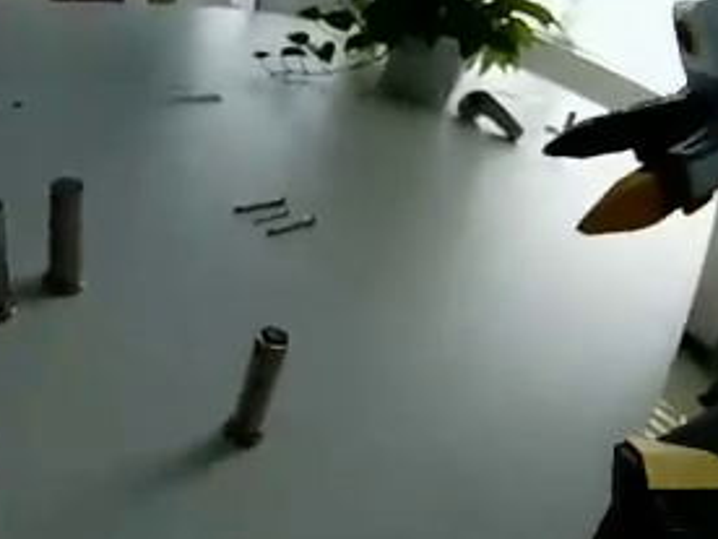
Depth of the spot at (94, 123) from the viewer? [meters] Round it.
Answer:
Along the camera's viewing axis, the spot at (94, 123) is 0.47 meters out.
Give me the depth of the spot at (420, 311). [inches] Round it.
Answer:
The spot at (420, 311) has a depth from the camera of 15 inches.
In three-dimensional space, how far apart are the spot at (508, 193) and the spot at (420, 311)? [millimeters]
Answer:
In the real scene, the spot at (508, 193) and the spot at (420, 311) are separated by 331 millimeters, point to point.
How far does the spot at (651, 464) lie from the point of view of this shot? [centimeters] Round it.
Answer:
The estimated depth of the spot at (651, 464) from the camera is 10 centimeters.
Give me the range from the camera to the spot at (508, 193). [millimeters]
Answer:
The spot at (508, 193) sits 660 millimeters from the camera.
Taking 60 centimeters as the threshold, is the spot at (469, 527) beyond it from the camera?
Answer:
no
